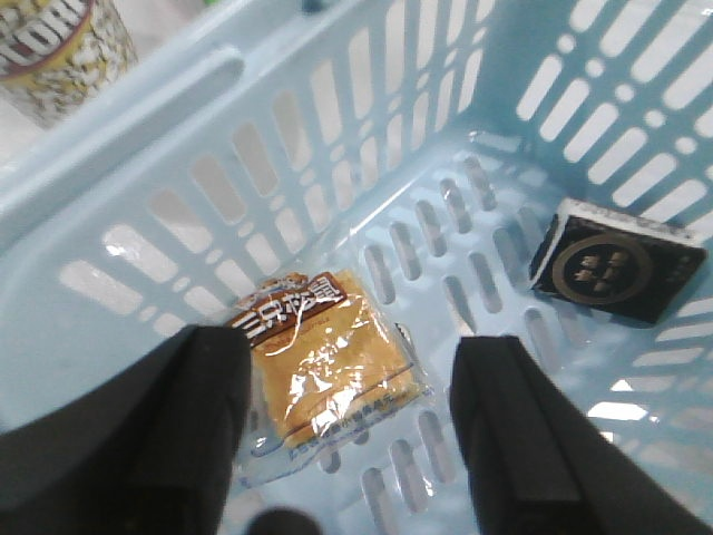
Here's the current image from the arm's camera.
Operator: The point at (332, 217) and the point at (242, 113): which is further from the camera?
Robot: the point at (332, 217)
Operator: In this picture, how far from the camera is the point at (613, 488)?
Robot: 2.8 inches
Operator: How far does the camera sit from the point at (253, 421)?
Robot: 10.5 inches
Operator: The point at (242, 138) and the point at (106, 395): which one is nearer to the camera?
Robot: the point at (106, 395)
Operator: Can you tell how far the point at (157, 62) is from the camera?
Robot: 6.6 inches
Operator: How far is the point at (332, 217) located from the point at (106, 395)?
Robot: 10.2 inches
